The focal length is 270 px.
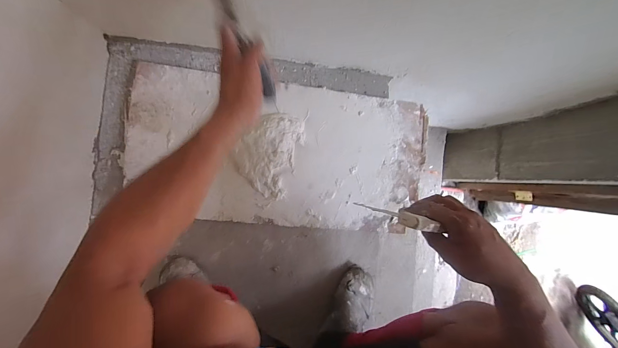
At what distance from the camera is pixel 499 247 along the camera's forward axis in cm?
33.7

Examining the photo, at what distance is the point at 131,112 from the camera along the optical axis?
0.630 meters

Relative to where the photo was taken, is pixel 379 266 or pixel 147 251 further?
pixel 379 266

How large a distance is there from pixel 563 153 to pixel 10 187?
4.813 ft

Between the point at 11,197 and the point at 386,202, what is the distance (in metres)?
0.739

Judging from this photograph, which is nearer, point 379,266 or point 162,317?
point 162,317

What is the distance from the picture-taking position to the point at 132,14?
0.599 m

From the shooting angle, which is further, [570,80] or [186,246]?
[570,80]

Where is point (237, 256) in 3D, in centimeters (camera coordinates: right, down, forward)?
(-18.0, 20.8, 67.8)

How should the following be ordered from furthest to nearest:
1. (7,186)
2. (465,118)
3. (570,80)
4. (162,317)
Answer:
(465,118) > (570,80) > (7,186) > (162,317)

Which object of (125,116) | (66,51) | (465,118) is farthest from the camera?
(465,118)

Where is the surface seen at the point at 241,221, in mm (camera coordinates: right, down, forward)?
(-167, 117, 669)

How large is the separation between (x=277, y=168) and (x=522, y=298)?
1.689ft

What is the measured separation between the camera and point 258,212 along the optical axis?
0.672 meters

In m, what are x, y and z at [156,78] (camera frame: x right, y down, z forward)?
(-0.362, -0.226, 0.638)

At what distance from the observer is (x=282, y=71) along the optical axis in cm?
70.0

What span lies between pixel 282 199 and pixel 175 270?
291 millimetres

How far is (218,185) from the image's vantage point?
25.85 inches

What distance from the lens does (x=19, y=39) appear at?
426 millimetres

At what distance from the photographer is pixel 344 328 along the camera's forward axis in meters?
0.633

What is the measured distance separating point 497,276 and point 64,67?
778mm

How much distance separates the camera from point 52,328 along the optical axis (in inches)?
9.05

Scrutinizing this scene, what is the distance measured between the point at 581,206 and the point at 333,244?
3.182 feet
